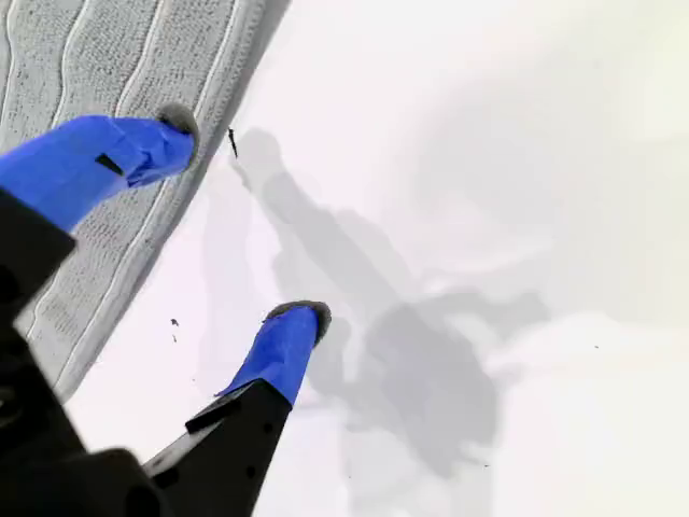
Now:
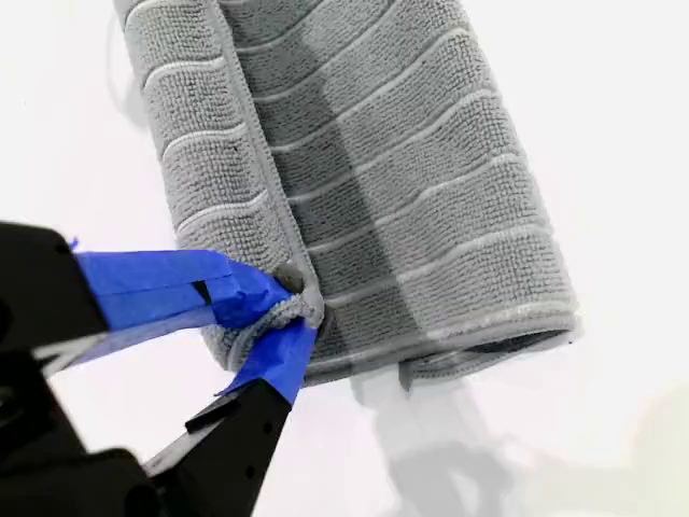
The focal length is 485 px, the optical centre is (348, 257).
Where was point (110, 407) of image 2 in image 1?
out of view
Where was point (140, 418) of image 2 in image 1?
out of view
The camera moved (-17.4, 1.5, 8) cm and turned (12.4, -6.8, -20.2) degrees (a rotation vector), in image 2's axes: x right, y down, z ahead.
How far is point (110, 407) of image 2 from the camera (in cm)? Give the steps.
Match in image 1: out of view, so can't triangulate
Depth by eye ≈ 29.1 cm
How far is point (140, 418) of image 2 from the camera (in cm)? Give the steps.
Match in image 1: out of view, so can't triangulate
Depth by eye ≈ 28.6 cm
